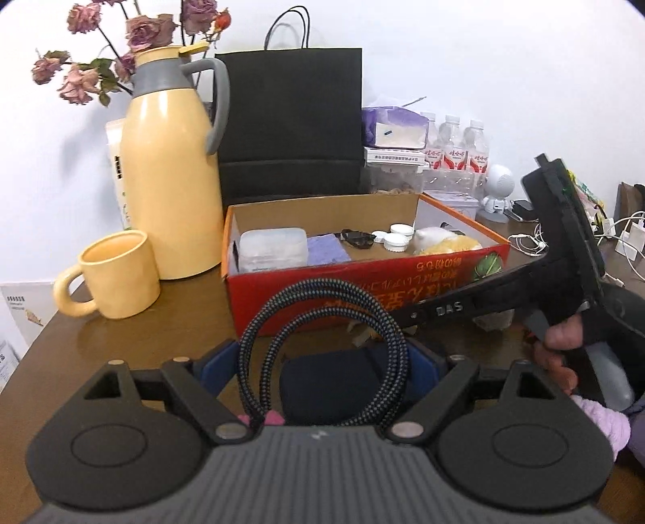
Prompt: between the point at (105, 234) and the point at (155, 230) which is further from camera
Response: That's the point at (105, 234).

Prompt: Which sits in front relative to the camera, the point at (273, 391) or the point at (396, 292)?
Response: It looks like the point at (273, 391) is nearer.

Prompt: how far away is the point at (542, 283) from the camera in this shot
Give it in m.
Response: The depth is 0.148 m.

Prompt: Calculate the distance from the point at (531, 239) to the point at (105, 234). Give it in m.
Response: Close to 0.935 m.

Prompt: If you stretched a string from the point at (542, 283) straight to the point at (396, 292), how long would it be? Give it in m.
Response: roughly 0.155 m

Prompt: the point at (447, 413) or the point at (531, 239) nearer to camera
Response: That would be the point at (447, 413).

Prompt: Estimate, in the real 3D scene, the distance from the point at (447, 413) to the point at (273, 391). Give it in m.
Response: 0.182 m

